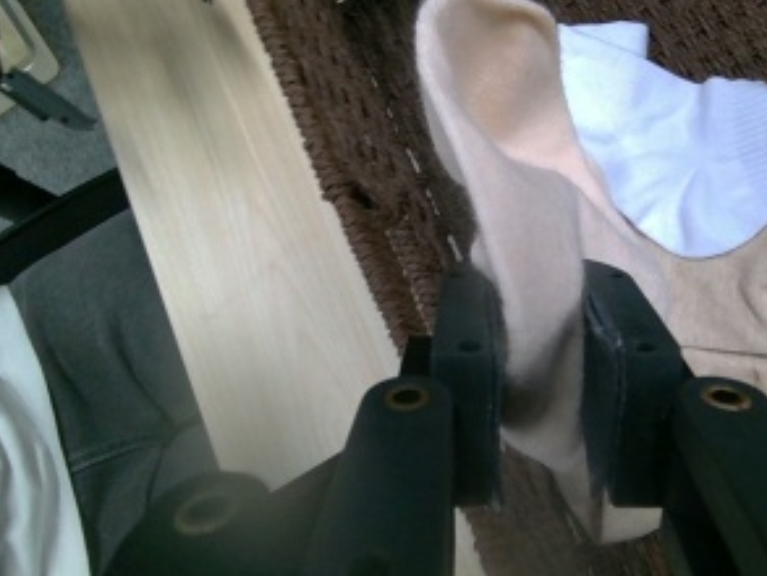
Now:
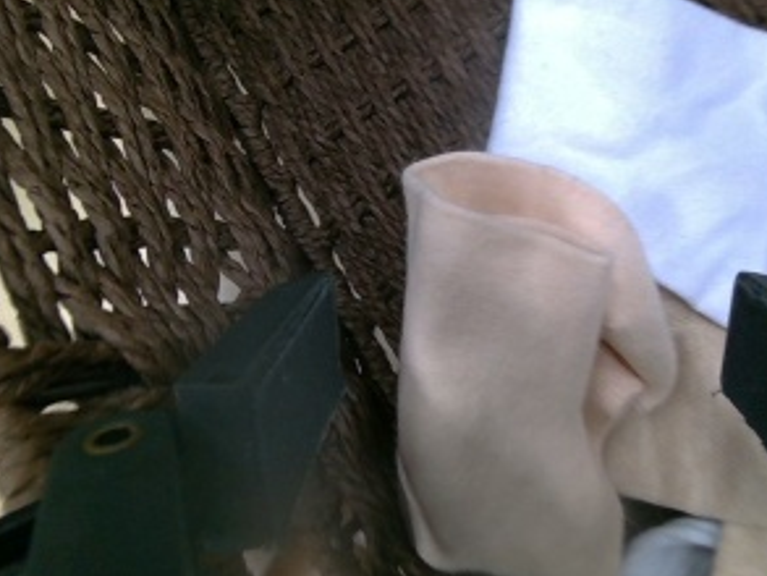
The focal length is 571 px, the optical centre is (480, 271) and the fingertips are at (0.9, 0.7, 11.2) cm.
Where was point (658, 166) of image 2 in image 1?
[623, 149]
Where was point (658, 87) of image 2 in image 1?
[627, 106]
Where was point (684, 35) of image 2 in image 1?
[644, 79]
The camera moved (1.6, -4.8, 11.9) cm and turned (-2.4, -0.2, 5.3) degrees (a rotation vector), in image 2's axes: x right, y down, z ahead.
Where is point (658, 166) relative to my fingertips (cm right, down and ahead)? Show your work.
In image 1: (623, 149)
Lens distortion: small
Without the rotation = (623, 149) rotated by (2.4, 0.2, -5.3) degrees = (613, 111)
Parallax in y = 111 - 166 = -55 px
Pixels from centre = 111 - 271 = -160 px
Depth = (focal length * move down - pixels from centre * move ahead) / parallax = (571 * (-4.8) - (-160) * 11.9) / (-55) = (-2740.8 - (-1904)) / (-55) = -836.8 / (-55) = 15.2 cm
Right of the camera = (x - centre x) * depth / focal length = (658 - 480) * 15.2 / 571 = 4.7 cm
Down from the camera = (y - centre y) * depth / focal length = (166 - 271) * 15.2 / 571 = -2.8 cm
From the fingertips = (right, down, depth) - fingertips = (4.7, -2.8, 15.2) - (0.9, 0.7, 11.2) = (3.8, -3.5, 4.0) cm
If I closed now, would that point be between the fingertips? no
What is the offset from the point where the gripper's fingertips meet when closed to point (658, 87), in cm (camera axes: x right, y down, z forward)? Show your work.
In image 1: (627, 106)
Lens distortion: small
Without the rotation = (627, 106) rotated by (2.4, 0.2, -5.3) degrees = (614, 66)
Parallax in x = 614 - 658 = -44 px
Pixels from centre = 614 - 480 = 134 px
Depth = (focal length * move right - pixels from centre * move ahead) / parallax = (571 * 1.6 - 134 * 11.9) / (-44) = (913.6 - 1594.6) / (-44) = -681 / (-44) = 15.5 cm
Right of the camera = (x - centre x) * depth / focal length = (658 - 480) * 15.5 / 571 = 4.8 cm
Down from the camera = (y - centre y) * depth / focal length = (87 - 271) * 15.5 / 571 = -5.0 cm
From the fingertips = (right, down, depth) - fingertips = (4.8, -5.0, 15.5) - (0.9, 0.7, 11.2) = (3.9, -5.7, 4.3) cm
If I closed now, would that point be between the fingertips? no
